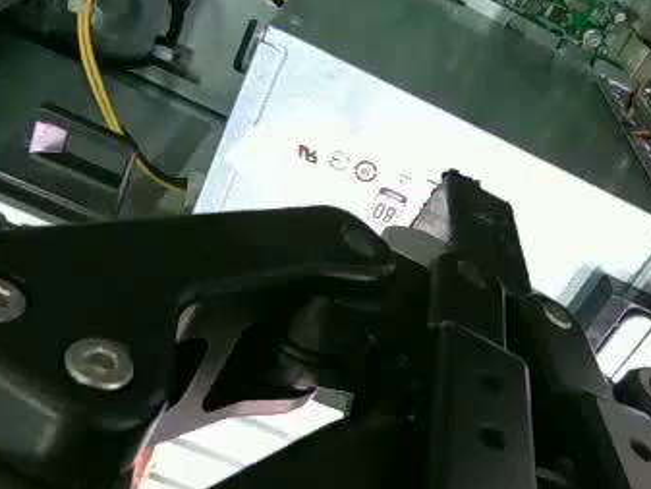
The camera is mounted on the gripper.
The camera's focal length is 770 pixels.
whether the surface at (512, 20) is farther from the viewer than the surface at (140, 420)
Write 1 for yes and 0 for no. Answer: 1
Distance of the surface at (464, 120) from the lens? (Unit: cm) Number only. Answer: 21.1
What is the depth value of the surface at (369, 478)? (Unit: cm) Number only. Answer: 8.2
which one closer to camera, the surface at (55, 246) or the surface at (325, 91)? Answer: surface at (55, 246)
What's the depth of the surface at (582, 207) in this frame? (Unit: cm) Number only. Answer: 21.8
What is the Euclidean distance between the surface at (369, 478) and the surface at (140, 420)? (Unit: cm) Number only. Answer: 2.5
